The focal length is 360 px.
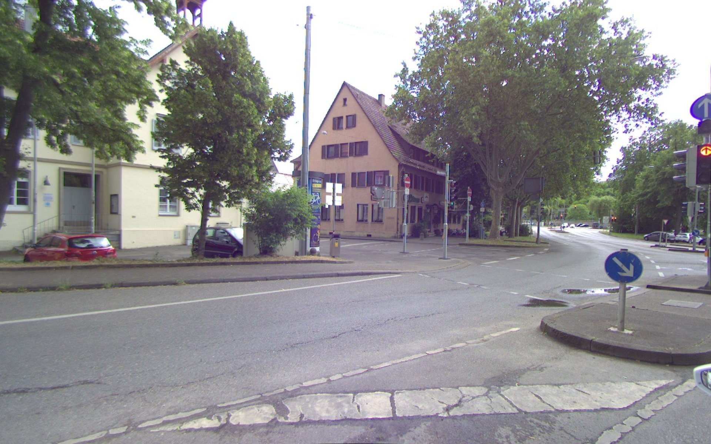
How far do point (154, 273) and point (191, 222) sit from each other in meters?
15.7

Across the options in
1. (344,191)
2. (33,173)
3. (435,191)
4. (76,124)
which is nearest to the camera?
(76,124)

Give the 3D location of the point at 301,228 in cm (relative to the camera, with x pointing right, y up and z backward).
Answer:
(-228, -13, -1470)

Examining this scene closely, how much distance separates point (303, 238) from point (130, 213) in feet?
40.4

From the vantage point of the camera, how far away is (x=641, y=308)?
237 inches

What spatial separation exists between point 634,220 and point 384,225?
7304cm

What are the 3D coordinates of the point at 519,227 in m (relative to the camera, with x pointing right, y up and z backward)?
(21.78, -0.38, -49.13)

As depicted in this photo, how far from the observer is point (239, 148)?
975cm

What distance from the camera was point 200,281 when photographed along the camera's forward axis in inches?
321

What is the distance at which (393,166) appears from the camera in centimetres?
3245

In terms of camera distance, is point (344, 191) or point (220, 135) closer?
point (220, 135)

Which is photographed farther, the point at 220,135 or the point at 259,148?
the point at 259,148

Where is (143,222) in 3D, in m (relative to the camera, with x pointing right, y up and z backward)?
(-12.52, 0.12, -21.23)

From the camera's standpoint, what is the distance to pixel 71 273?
7.98 meters

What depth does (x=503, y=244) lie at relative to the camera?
2571 centimetres

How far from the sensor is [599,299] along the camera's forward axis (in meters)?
6.89

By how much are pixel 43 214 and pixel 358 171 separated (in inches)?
909

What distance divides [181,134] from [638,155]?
295 feet

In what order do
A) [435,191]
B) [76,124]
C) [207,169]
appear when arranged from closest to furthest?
[207,169] < [76,124] < [435,191]

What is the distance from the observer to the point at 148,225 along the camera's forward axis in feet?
70.4

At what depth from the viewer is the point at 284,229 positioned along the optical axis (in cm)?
1227

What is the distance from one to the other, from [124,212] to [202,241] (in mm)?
11980

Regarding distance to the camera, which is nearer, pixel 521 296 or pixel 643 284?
pixel 521 296
